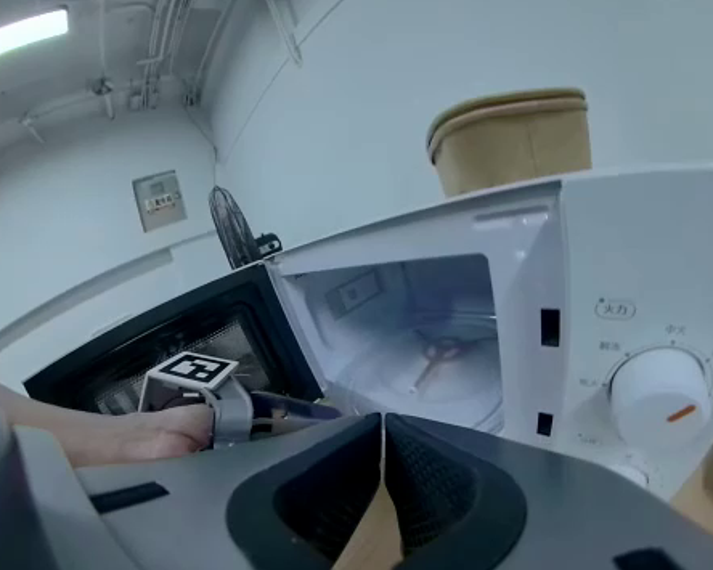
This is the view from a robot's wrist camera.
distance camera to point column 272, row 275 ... 0.35 meters.
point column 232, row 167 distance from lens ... 2.21 meters.
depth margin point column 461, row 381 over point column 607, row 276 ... 0.22 meters.
